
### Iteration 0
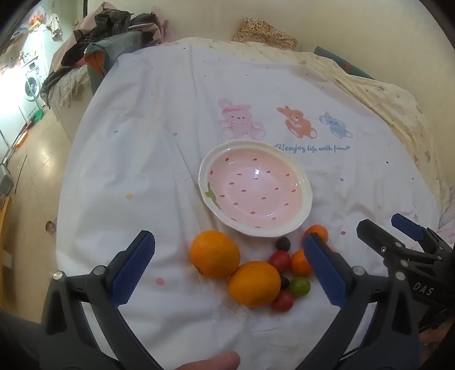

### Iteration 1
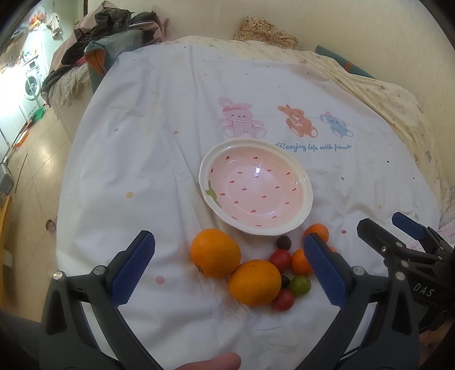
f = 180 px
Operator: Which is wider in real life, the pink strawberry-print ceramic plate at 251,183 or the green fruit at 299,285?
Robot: the pink strawberry-print ceramic plate
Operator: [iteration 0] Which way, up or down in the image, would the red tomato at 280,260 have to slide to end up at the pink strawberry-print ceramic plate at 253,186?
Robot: up
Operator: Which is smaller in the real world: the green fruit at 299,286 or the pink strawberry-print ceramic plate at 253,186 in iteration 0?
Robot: the green fruit
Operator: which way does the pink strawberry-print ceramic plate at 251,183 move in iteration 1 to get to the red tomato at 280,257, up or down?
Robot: down
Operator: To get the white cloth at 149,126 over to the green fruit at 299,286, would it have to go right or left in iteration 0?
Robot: right
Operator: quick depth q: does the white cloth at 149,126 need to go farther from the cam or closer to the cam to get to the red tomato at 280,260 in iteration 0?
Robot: closer
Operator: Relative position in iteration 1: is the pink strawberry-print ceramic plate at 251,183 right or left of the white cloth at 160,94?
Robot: right
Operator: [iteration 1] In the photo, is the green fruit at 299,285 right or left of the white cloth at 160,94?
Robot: right
